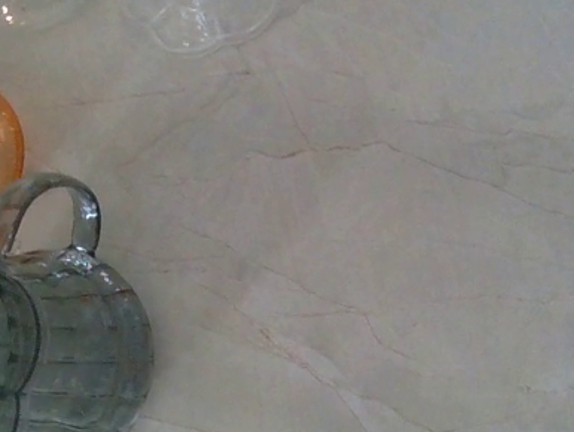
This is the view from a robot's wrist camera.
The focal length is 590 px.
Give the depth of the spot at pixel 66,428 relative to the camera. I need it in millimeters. I'd say 228 millimeters.
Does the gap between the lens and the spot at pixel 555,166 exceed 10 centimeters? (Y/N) Y
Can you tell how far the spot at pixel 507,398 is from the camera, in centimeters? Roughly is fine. The depth is 25 centimeters.
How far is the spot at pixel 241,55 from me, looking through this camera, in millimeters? 324 millimeters or so.
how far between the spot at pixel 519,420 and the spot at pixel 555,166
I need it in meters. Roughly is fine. Approximately 0.12 meters.
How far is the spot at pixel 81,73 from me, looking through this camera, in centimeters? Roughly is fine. Somewhere near 34 centimeters.
